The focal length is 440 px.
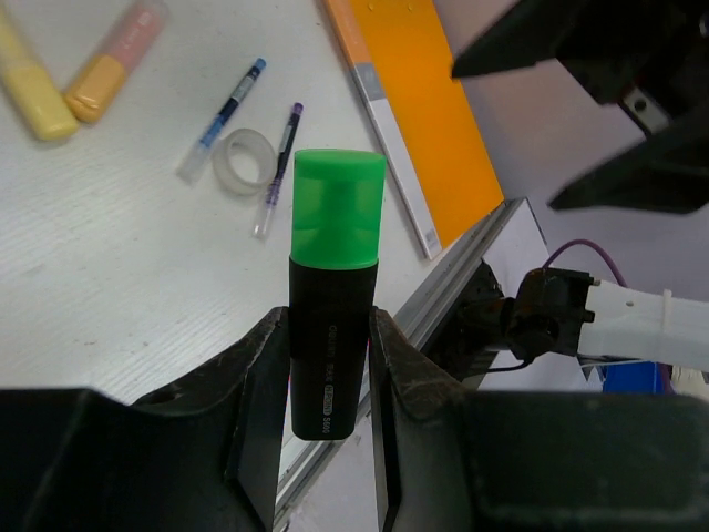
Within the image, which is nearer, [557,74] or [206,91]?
[206,91]

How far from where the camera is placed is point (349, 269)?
5.04 inches

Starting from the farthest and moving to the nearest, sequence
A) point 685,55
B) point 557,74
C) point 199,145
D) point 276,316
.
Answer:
1. point 557,74
2. point 199,145
3. point 685,55
4. point 276,316

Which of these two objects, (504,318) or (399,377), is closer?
(399,377)

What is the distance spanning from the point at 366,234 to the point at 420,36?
0.55m

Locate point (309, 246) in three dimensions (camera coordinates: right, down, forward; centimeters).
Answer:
(-1.0, -0.7, 12.5)

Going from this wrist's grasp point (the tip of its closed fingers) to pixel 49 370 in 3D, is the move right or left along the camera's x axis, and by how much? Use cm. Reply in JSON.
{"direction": "left", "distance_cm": 17.0}

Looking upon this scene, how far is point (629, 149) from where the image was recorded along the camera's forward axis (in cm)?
16.4

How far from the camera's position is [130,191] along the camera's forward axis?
300 mm

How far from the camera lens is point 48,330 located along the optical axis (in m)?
0.26

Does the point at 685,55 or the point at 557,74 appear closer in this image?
the point at 685,55

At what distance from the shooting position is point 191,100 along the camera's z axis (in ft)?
1.12

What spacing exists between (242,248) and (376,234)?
0.24m

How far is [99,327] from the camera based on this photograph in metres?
0.27

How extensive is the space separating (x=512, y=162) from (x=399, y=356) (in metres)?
0.67

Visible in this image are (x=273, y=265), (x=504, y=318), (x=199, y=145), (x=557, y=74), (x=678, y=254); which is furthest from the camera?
(x=678, y=254)

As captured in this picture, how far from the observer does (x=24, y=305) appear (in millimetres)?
250

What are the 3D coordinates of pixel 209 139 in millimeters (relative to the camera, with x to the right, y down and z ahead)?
(-107, -103, 340)

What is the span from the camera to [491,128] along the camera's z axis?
0.68m

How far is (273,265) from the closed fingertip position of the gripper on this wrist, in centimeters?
23.0

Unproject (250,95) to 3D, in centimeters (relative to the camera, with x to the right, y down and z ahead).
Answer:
(-8.4, -15.3, 38.2)

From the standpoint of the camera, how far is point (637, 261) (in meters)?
0.68

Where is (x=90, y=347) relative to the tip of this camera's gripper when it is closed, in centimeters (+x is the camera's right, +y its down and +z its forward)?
(-15.5, 3.2, 12.0)

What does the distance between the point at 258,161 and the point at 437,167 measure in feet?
0.85

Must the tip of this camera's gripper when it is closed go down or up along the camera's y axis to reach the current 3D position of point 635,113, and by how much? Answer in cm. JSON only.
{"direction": "up", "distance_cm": 9.6}

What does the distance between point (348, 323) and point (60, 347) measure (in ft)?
0.70

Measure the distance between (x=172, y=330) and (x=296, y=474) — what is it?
163 mm
